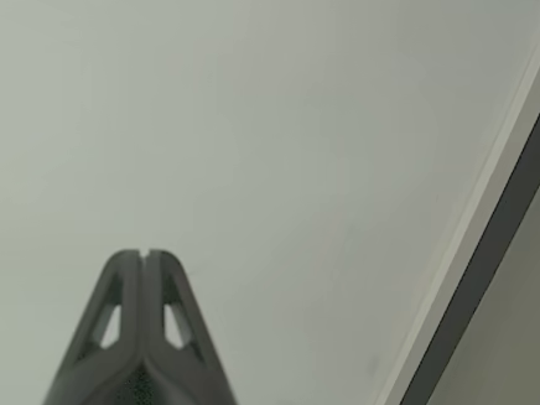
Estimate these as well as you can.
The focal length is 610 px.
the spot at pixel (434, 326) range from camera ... 793 mm
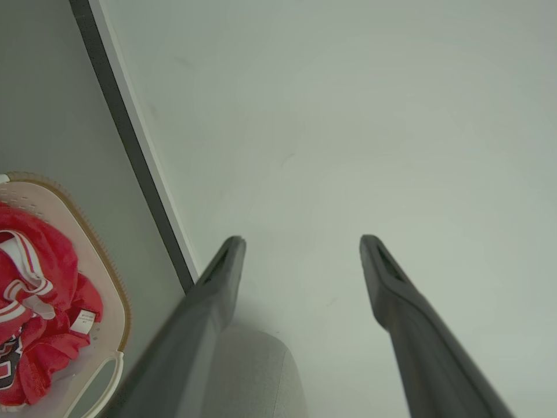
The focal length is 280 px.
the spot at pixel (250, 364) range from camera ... 635 mm
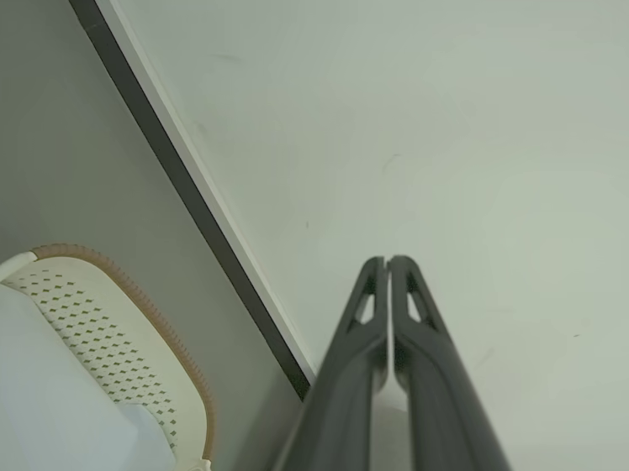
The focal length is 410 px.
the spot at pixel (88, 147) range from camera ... 614 mm
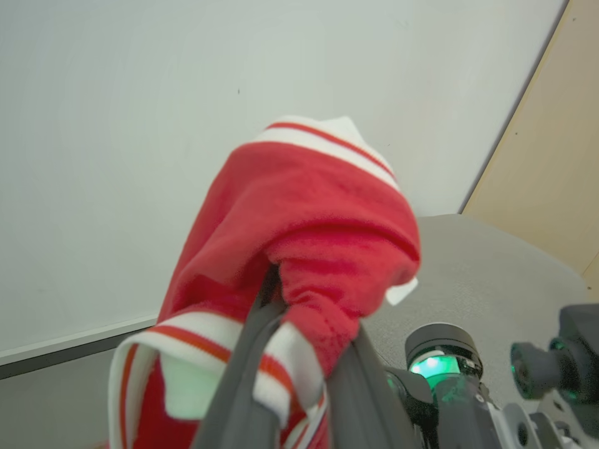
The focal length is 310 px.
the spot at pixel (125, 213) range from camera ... 560 mm
